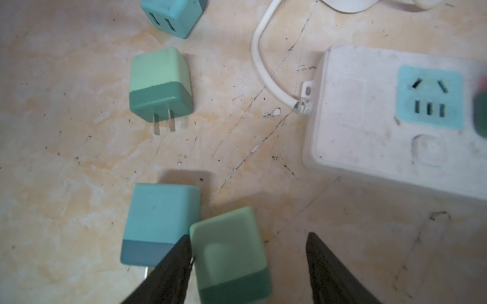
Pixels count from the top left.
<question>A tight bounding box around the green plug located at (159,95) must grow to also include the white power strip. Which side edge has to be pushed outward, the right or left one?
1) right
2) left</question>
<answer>1) right</answer>
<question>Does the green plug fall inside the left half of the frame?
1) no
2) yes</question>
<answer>2) yes</answer>
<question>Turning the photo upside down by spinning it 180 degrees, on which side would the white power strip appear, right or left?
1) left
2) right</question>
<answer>1) left</answer>
